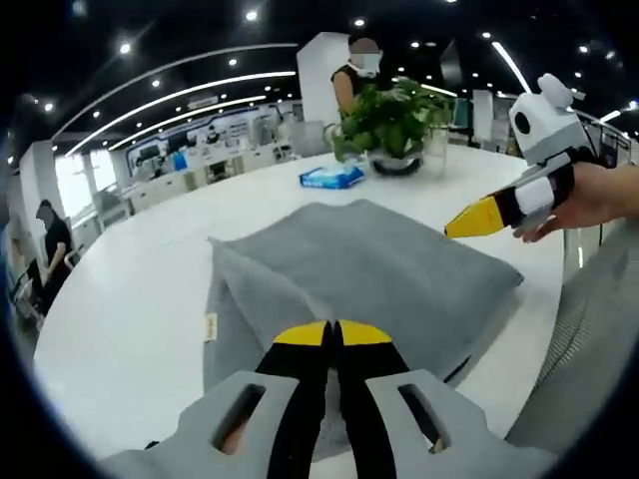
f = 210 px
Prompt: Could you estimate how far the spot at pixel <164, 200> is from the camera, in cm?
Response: 190.0 centimetres.

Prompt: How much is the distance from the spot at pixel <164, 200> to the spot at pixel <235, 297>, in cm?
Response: 249.6 centimetres.

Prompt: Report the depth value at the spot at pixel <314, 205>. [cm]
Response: 42.8 centimetres.

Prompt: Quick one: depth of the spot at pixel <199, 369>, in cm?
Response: 14.6 centimetres.

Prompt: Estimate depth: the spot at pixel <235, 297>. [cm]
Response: 22.0 centimetres.

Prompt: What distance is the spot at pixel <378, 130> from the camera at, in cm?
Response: 50.9 centimetres.

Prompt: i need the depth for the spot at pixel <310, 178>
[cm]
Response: 59.1 centimetres.

